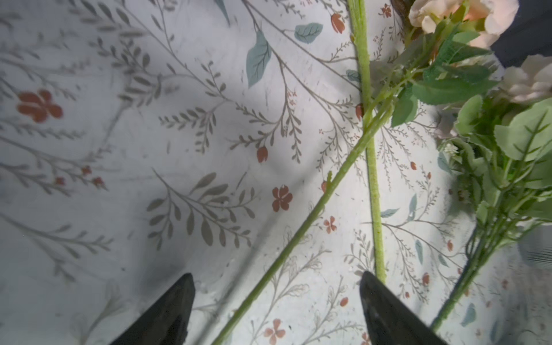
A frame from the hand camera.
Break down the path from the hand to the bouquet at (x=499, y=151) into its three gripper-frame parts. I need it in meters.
0.202 meters right / 0.025 meters up / 0.102 meters forward

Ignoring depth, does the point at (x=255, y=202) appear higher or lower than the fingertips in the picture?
higher

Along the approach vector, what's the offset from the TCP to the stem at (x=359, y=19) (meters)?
approx. 0.146 meters

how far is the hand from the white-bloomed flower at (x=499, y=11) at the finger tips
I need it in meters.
approx. 0.258 meters

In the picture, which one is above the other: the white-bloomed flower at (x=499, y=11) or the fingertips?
the white-bloomed flower at (x=499, y=11)

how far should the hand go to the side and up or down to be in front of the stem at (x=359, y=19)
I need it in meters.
0.074 meters right / 0.124 meters up

